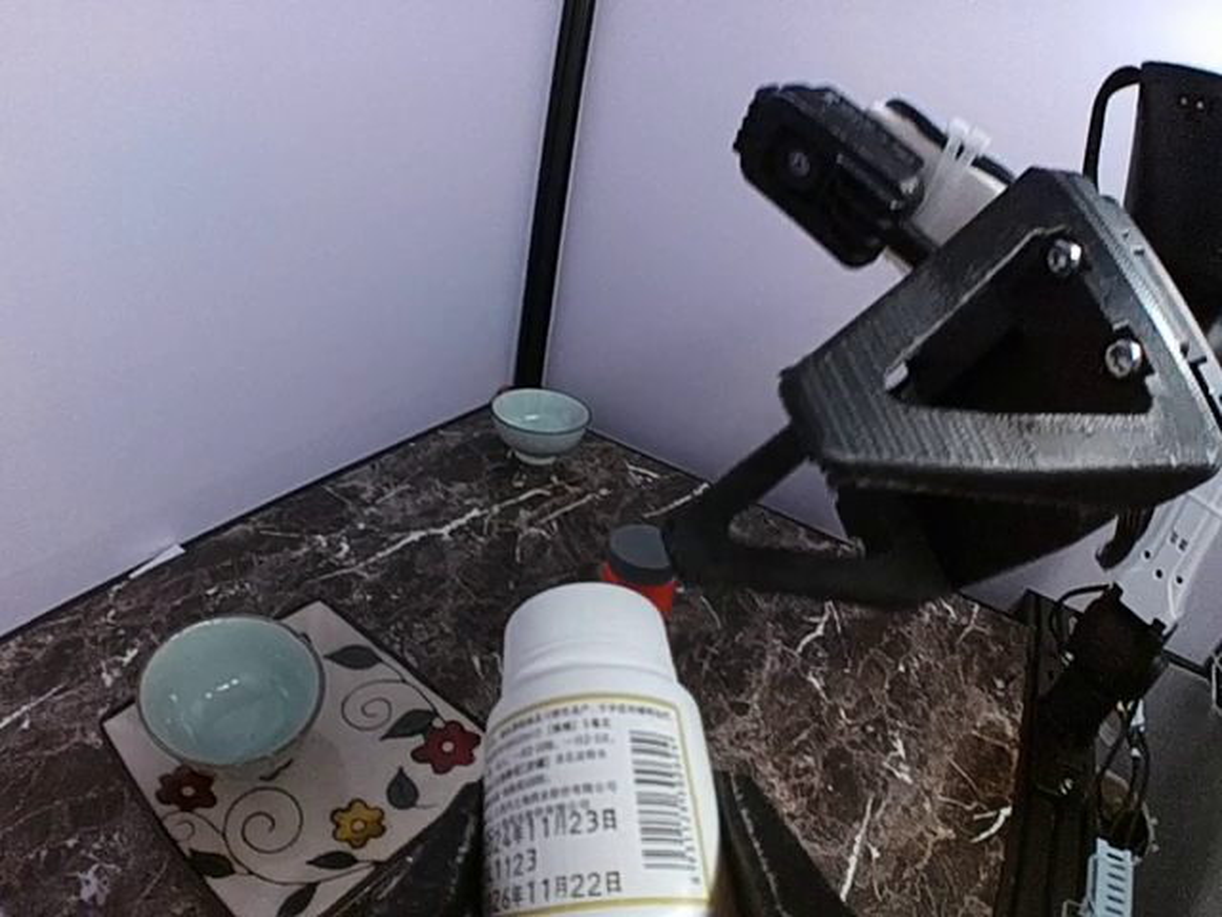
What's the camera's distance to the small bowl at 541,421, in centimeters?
Approximately 75.6 centimeters.
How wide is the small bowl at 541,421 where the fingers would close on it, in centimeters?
Approximately 10.8 centimeters.
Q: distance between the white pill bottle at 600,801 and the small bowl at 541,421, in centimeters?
Approximately 69.4 centimeters.
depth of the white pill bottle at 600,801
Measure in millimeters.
Approximately 71 millimeters.
